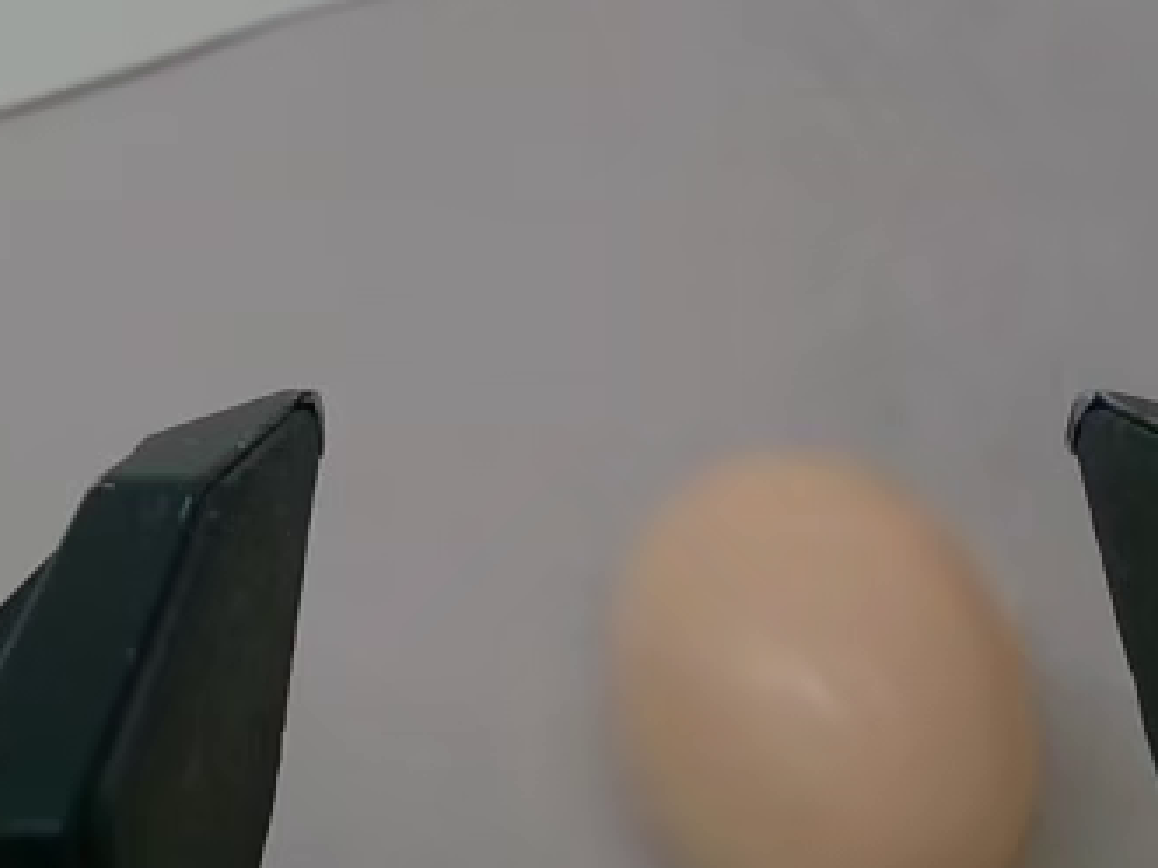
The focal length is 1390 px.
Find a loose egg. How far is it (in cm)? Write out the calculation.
Position in the image: (823, 694)
Edges: (610, 703), (1037, 703)
Apparent size = 1037 - 610 = 427 px
Actual size ≈ 4.0 cm
Distance from the camera = focal length · actual size / apparent size = 1390 · 4.0 / 427 = 13.0 cm
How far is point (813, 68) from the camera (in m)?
0.232
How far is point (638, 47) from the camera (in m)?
0.243
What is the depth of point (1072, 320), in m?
0.187
